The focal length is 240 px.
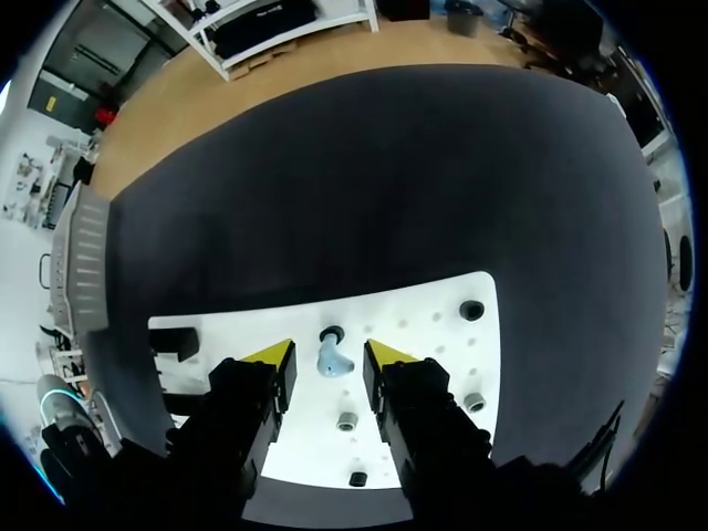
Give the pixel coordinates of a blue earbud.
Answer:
(329,361)

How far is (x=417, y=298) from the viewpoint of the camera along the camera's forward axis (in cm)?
12.6

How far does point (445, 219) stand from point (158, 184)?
0.961 ft

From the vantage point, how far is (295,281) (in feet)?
0.488

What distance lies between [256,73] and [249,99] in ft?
0.944

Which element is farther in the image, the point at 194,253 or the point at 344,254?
the point at 194,253

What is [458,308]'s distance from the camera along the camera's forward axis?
11.9cm

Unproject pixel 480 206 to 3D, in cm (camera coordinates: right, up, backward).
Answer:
(8.9, 3.3, -12.6)

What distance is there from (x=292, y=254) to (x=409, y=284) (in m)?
0.076

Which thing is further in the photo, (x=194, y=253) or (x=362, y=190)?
(x=194, y=253)

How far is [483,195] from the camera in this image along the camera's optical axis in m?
0.126

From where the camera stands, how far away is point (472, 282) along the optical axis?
0.119m

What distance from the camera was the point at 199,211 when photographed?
17.8 cm

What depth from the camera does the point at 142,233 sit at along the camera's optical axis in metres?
0.202

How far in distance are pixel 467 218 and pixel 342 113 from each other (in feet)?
0.392

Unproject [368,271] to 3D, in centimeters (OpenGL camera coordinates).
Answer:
(1.8, -0.8, -13.9)

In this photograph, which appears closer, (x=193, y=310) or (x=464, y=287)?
(x=464, y=287)

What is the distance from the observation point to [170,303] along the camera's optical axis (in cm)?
17.7
